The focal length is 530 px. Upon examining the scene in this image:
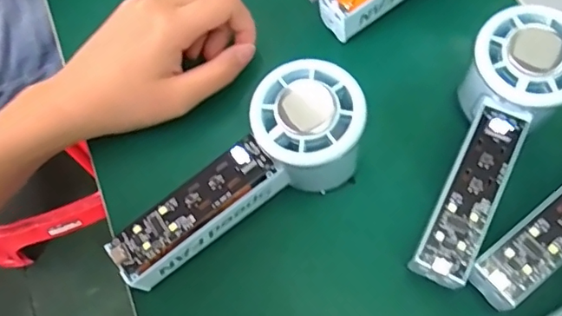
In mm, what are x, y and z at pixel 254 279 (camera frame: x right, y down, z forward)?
(-15, 68, 295)

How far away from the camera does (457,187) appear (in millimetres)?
269

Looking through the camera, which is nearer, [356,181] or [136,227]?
[136,227]

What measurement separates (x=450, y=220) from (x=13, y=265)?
99.0 centimetres

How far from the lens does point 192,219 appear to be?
0.265 meters

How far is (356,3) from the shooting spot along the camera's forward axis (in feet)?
1.071

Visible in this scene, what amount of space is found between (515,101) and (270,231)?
0.147m

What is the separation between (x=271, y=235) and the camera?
0.298 meters

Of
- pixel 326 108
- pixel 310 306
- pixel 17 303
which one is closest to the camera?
pixel 326 108

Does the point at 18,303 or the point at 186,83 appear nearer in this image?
the point at 186,83

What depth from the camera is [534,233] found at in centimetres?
25.7

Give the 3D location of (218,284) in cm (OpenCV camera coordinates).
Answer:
(-3.4, 7.0, 29.3)

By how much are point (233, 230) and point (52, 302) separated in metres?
0.879

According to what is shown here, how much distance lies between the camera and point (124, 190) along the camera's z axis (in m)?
0.343

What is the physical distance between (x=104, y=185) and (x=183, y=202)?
0.090m

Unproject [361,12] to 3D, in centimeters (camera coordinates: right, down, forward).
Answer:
(5.0, -9.1, 33.0)

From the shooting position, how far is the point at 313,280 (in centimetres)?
29.6

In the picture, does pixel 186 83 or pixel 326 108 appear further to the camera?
pixel 186 83

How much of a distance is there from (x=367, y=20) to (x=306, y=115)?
113 mm

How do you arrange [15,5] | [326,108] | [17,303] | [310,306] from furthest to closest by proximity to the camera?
[17,303]
[15,5]
[310,306]
[326,108]

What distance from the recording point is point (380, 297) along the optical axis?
291mm

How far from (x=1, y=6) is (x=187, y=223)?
40.9cm

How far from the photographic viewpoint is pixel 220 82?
0.318m
